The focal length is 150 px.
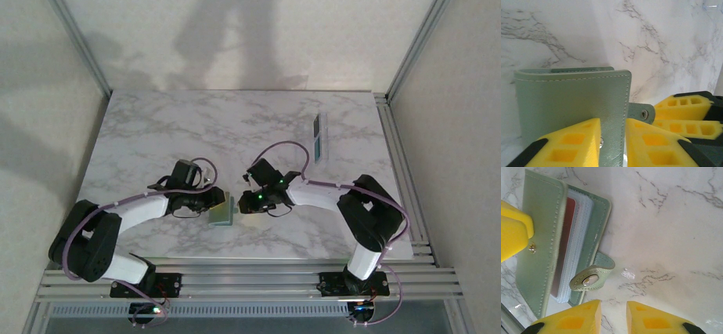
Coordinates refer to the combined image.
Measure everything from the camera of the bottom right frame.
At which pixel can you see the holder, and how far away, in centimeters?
[540,244], 10.6 centimeters

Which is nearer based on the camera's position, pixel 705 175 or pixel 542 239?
pixel 705 175

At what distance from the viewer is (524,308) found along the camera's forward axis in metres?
0.201

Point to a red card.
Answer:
[564, 233]

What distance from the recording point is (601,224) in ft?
0.365

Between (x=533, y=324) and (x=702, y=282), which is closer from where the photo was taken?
(x=533, y=324)

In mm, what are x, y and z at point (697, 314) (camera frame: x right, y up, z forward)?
(54, -41, 94)

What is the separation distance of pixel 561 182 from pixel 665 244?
0.238 ft

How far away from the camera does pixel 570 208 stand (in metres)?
0.107

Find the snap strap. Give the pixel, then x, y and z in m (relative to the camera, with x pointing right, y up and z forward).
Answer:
(591, 278), at (-0.014, -0.019, 0.104)

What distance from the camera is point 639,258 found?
0.351 feet

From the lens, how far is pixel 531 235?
0.359 feet

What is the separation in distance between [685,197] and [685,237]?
0.023 meters

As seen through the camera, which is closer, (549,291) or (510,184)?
(549,291)

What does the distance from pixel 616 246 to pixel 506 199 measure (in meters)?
0.155

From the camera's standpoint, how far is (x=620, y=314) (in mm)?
124

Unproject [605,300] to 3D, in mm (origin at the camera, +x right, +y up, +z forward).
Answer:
(-5, -42, 129)

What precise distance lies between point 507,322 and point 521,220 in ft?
0.724

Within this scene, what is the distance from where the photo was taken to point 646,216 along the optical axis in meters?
0.099

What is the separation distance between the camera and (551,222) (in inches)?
3.69
